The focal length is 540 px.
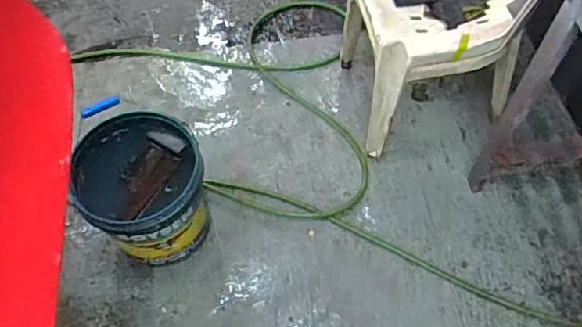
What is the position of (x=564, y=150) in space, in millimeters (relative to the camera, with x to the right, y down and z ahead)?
(807, -38, 1602)

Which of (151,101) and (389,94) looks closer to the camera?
(389,94)

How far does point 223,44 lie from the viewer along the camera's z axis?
1.992 m

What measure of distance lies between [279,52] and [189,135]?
2.336 ft

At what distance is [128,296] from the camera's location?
1438mm

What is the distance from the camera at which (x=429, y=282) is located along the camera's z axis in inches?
56.26

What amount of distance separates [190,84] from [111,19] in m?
0.457

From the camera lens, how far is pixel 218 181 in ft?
5.308

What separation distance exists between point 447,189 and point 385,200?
19.7cm

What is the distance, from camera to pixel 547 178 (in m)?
1.612

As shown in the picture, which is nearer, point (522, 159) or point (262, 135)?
point (522, 159)

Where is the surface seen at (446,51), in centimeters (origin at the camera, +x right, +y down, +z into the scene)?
(37.8, -27.3, 131.9)

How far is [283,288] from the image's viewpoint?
1.441m

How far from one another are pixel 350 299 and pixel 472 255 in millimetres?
360

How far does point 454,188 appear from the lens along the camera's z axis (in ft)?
5.267

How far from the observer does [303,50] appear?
192.1 centimetres

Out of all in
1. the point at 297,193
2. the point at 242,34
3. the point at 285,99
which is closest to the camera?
the point at 297,193

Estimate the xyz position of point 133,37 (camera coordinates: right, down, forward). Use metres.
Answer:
(-0.576, -0.458, 1.981)

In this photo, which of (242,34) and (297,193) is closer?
(297,193)

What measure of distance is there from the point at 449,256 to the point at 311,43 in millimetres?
898

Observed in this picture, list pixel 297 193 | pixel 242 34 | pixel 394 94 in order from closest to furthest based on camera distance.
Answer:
pixel 394 94 < pixel 297 193 < pixel 242 34

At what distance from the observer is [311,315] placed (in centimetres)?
139.7

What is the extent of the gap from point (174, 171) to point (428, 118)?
2.770 feet
